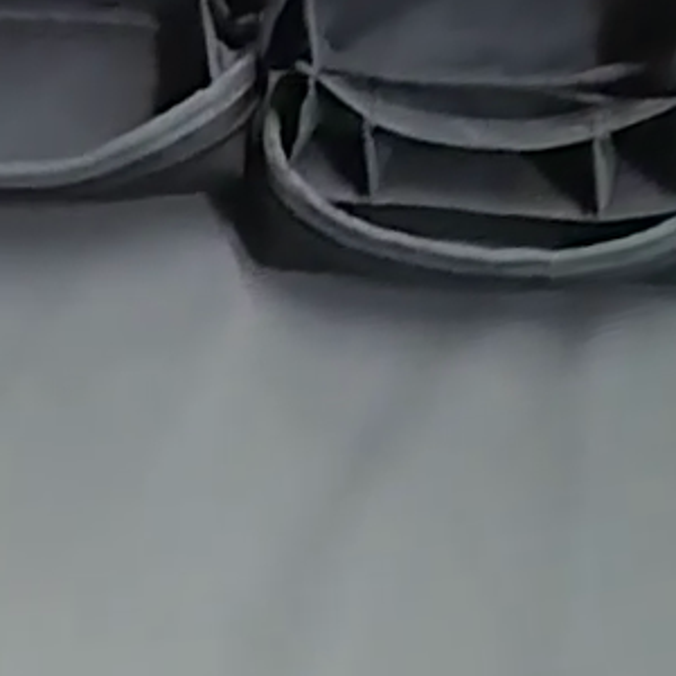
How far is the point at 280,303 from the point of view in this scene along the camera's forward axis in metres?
0.488

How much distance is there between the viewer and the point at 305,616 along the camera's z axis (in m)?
0.403

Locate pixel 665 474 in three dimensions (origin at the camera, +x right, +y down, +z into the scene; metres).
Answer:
(0.105, 0.044, 0.429)

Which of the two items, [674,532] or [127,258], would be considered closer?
[674,532]

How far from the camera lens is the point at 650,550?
0.412m

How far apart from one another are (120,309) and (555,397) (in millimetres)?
159

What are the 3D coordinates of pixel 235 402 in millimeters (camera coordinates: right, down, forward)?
(-36, 22, 454)

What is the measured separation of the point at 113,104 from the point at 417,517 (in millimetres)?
238

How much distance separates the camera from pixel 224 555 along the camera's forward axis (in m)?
0.415

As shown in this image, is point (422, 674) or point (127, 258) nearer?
point (422, 674)

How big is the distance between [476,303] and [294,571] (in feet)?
0.429

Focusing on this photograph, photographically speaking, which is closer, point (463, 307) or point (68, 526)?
point (68, 526)

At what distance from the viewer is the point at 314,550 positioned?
16.47 inches

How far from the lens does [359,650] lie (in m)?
0.397

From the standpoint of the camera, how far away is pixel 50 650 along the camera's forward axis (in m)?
0.395

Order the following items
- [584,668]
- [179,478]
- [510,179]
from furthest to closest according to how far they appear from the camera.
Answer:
[510,179], [179,478], [584,668]

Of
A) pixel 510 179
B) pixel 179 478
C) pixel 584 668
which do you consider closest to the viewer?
pixel 584 668

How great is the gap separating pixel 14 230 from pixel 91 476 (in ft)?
0.421

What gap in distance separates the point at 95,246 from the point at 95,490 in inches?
4.48

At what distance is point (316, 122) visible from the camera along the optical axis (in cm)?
48.4

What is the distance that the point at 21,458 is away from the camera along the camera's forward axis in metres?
0.435

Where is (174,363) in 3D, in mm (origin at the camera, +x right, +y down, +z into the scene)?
(-58, 9, 464)

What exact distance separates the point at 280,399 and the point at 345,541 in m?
0.060
